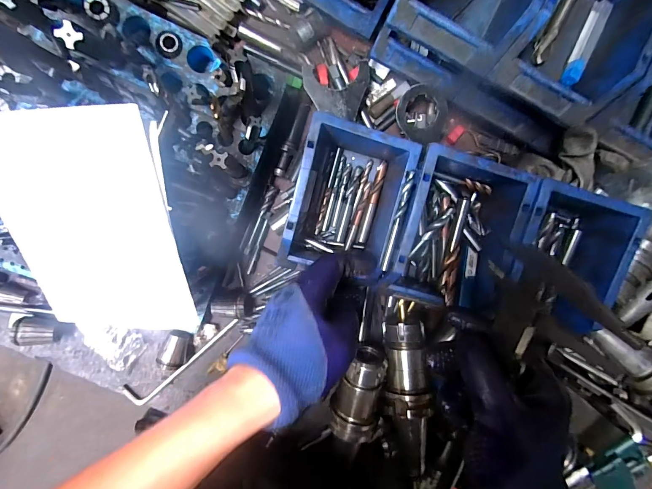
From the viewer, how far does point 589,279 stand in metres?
0.32

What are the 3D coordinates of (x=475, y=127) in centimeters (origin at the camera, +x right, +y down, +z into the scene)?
(18.5, -14.4, 40.8)

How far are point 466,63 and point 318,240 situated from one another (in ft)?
0.73

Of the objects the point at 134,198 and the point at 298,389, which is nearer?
the point at 298,389

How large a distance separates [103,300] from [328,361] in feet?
0.94

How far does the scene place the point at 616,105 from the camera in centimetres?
29.9

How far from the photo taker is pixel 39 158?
0.941 ft

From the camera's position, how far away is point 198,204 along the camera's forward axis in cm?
33.9

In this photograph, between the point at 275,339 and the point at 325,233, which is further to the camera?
the point at 325,233

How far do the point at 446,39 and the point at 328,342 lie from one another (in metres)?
0.28

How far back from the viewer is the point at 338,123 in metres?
0.30

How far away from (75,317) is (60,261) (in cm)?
6.5

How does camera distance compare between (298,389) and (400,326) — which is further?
(400,326)

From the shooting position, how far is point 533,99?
0.31 metres

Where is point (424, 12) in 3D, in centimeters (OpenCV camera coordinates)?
(8.5, -20.1, 28.5)

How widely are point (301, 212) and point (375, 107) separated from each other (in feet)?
0.51

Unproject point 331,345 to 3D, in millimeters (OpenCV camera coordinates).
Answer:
(4, 73, 237)

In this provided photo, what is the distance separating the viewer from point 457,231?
0.33 m

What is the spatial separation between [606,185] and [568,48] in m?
0.16

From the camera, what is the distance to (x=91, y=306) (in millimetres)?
362

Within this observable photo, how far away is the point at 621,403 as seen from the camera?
1.246 feet
